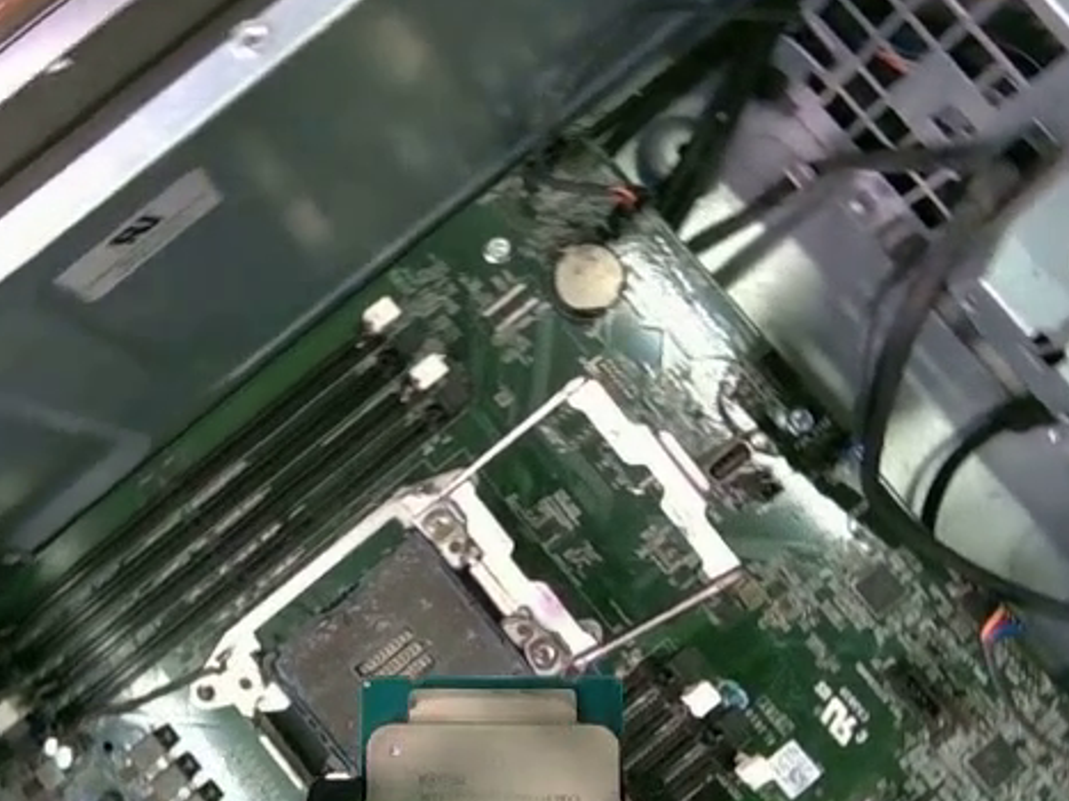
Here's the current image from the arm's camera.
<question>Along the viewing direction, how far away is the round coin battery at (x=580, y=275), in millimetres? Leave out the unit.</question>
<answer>261</answer>
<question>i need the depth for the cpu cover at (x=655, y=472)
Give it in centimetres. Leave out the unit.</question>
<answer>26.3</answer>
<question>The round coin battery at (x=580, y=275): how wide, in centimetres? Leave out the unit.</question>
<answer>2.0</answer>
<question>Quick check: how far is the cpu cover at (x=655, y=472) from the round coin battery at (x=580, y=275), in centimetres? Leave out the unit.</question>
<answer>6.1</answer>
